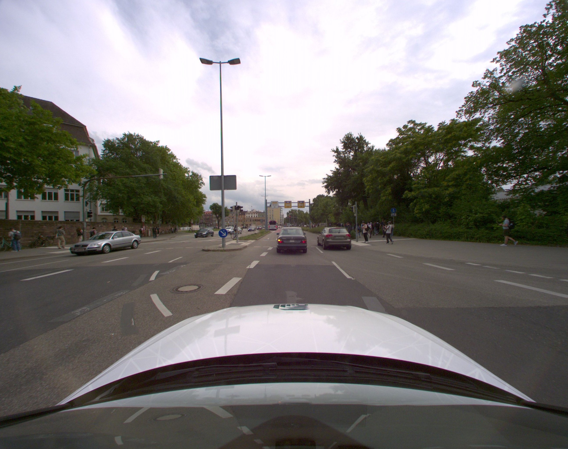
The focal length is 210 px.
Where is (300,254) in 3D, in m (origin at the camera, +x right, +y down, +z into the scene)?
(0.68, 1.59, 11.00)

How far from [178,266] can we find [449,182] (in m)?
21.1

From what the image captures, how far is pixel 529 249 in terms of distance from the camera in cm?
1114

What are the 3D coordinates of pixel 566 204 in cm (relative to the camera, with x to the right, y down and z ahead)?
(1731, -116, 1322)

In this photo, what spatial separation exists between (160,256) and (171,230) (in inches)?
1912

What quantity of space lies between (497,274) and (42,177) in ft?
88.7

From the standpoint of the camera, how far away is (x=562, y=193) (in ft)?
49.9

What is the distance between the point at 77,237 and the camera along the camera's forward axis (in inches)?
825

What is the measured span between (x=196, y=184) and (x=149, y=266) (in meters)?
40.0

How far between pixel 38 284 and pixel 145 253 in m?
6.77

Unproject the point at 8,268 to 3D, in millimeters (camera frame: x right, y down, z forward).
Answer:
(-11626, 1847, 8831)

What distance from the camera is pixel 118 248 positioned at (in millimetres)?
14542

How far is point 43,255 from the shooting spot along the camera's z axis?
13487 millimetres

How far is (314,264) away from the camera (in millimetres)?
8177

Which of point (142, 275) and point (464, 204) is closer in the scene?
point (142, 275)

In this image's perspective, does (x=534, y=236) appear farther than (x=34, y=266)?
Yes

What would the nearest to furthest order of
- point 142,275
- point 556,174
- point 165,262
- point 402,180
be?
point 142,275 → point 165,262 → point 556,174 → point 402,180

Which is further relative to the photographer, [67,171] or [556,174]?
[556,174]

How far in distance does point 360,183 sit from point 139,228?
35.5 metres

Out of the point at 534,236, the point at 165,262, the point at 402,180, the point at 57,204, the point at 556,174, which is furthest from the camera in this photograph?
the point at 57,204

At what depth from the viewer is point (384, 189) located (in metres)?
25.2

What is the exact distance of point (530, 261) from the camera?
28.2ft

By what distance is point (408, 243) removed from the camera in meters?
15.3
